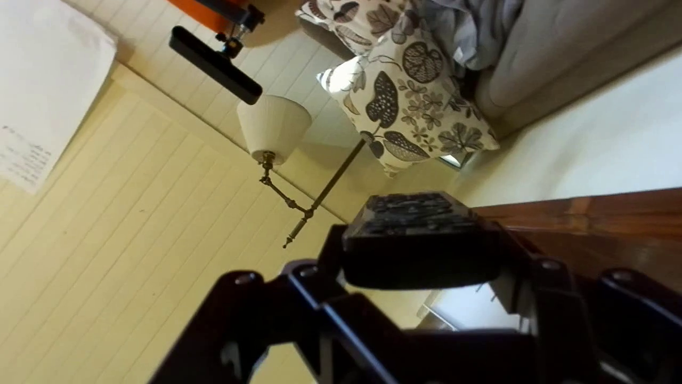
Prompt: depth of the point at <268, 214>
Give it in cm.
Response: around 172.1 centimeters

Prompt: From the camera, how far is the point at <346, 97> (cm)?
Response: around 122.3 centimeters

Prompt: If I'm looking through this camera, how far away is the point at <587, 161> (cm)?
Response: around 63.8 centimeters

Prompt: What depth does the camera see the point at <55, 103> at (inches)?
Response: around 66.4 inches

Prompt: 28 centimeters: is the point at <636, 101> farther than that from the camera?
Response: yes

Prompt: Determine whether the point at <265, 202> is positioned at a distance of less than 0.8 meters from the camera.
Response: no

